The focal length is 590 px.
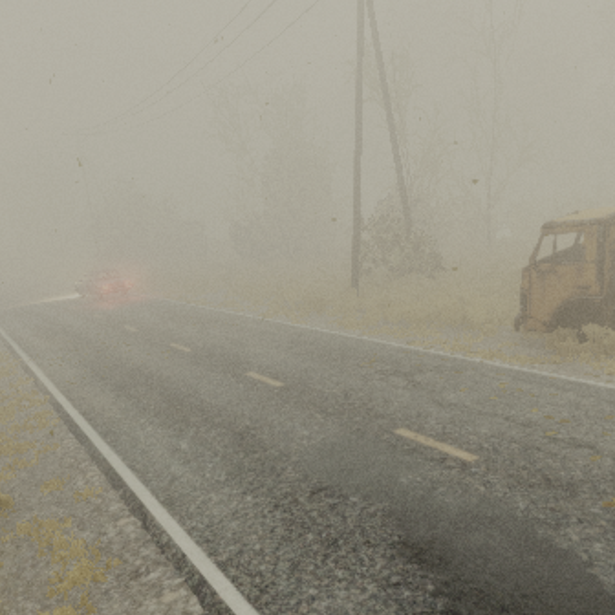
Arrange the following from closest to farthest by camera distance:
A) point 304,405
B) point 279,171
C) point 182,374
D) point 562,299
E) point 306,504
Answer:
point 306,504 → point 304,405 → point 562,299 → point 182,374 → point 279,171

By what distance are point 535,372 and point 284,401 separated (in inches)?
181

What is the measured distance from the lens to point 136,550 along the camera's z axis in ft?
21.6

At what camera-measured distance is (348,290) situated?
74.6 ft

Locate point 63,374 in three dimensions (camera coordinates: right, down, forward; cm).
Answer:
(-667, 186, 1550)

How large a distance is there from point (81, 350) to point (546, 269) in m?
13.4

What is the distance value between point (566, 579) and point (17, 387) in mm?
14480

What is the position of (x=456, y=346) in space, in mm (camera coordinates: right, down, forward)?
(3309, 970, 13372)

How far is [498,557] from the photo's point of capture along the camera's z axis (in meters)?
5.34

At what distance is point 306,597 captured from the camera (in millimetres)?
5145

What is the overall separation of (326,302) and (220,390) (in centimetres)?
839

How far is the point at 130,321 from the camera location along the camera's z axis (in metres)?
22.2

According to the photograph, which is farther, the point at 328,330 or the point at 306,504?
the point at 328,330

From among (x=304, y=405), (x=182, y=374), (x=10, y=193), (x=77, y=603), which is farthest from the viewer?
(x=10, y=193)

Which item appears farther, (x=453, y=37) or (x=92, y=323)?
(x=453, y=37)

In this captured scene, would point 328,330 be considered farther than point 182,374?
Yes

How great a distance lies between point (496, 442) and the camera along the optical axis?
784 centimetres

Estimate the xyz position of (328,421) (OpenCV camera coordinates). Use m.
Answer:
(0.33, 1.88, 9.32)

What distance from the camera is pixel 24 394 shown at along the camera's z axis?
14.1 metres

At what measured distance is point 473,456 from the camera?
7472 mm

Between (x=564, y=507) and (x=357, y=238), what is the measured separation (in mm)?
16608
